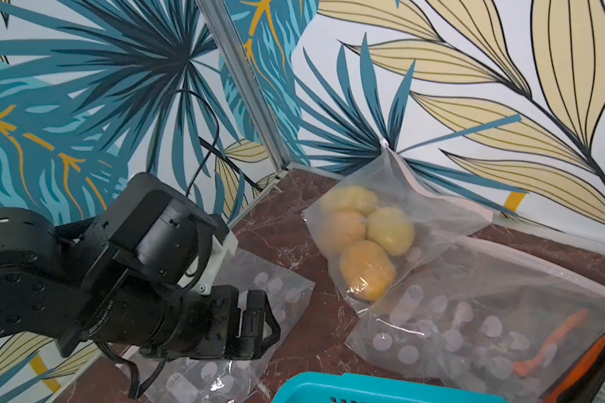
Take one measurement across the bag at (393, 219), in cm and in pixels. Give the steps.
Real size ≈ 17.8 cm
Endpoints: (359, 169), (423, 263)
Apparent size = √((423 - 359)² + (263 - 169)²) = 114 px
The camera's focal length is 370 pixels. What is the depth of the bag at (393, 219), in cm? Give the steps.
Distance from the camera = focal length × real size / apparent size = 370 × 17.8 / 114 = 57.8 cm
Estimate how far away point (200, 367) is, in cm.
53.8
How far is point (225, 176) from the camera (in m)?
0.794
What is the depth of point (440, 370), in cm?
42.8
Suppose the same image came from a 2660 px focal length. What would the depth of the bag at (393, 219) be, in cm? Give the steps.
Distance from the camera = focal length × real size / apparent size = 2660 × 17.8 / 114 = 415.3 cm
